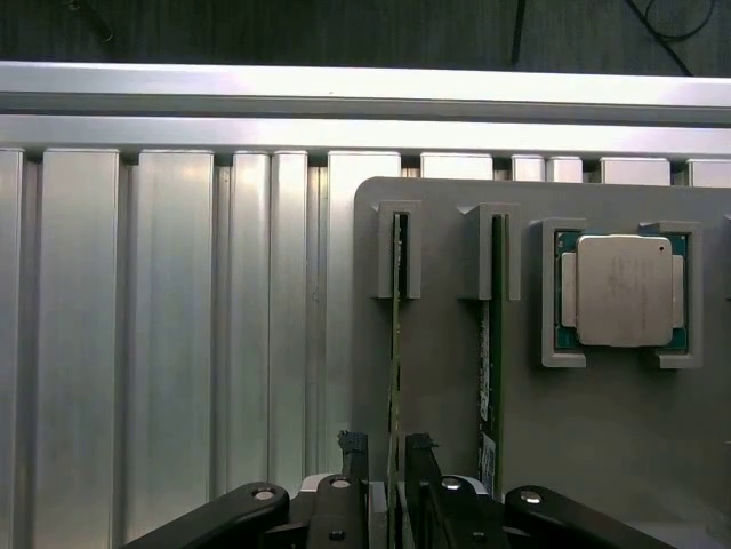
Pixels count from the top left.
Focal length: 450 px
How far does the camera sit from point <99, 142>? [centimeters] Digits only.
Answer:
18.8
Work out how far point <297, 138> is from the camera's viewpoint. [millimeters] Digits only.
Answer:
192
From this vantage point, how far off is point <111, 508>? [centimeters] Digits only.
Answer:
18.3
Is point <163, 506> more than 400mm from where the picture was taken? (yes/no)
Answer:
No
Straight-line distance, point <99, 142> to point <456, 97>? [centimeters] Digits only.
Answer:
15.3
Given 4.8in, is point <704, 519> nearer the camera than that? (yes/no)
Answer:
No
